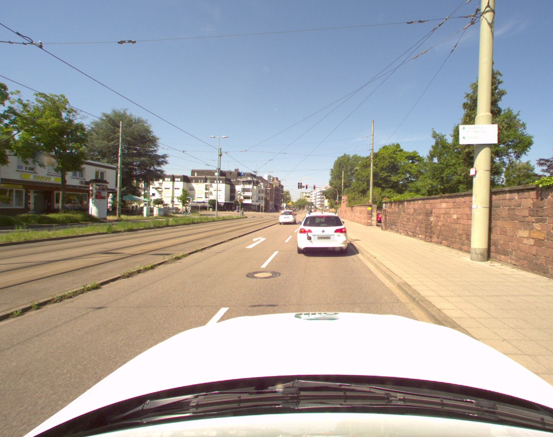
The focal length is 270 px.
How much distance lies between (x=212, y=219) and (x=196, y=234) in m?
14.7

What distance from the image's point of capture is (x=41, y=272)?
7304mm

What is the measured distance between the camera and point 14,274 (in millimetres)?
7075

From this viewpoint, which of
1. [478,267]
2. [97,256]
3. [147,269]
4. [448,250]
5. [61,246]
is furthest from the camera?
[61,246]

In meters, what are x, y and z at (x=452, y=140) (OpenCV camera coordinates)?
(5.11, -2.23, 7.16)

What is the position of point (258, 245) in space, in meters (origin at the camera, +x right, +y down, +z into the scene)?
(-0.70, 1.16, 12.09)

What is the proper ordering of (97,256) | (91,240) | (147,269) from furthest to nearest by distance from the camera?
1. (91,240)
2. (97,256)
3. (147,269)

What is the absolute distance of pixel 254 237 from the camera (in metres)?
16.3

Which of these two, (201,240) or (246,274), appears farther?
(201,240)

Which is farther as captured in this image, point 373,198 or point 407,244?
point 373,198

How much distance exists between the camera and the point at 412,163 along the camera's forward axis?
48.8 m

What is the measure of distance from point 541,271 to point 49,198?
144 ft

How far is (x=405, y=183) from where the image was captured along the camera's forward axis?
48369 mm

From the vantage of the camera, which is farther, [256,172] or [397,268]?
[256,172]

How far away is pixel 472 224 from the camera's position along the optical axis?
719 centimetres

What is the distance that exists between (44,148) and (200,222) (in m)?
13.6

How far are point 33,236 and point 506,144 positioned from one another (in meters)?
47.1

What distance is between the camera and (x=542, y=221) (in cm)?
509

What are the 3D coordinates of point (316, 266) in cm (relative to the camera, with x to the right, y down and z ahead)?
(113, 128, 728)

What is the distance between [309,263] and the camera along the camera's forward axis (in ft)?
25.0

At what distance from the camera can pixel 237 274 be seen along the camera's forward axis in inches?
266

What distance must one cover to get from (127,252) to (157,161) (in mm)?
51321

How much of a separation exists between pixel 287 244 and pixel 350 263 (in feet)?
16.6
